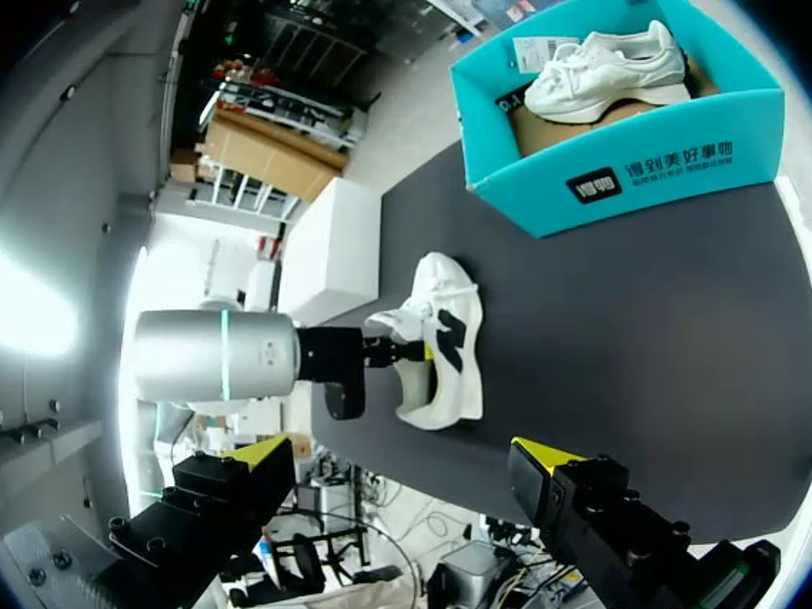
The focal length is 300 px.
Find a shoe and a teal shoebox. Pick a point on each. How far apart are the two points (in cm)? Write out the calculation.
Shoe: pixel (440, 314), depth ≈ 43.4 cm
Teal shoebox: pixel (558, 177), depth ≈ 25.1 cm
Offset across the image ≈ 17.0 cm
Depth offset = 43.4 − 25.1 = 18.3 cm
Straight-line distance = √(offset across the image² + depth offset²) = √(17.0² + 18.3²) = 25.0 cm
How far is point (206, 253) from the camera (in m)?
4.025
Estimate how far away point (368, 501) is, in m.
1.940
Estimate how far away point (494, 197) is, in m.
0.305
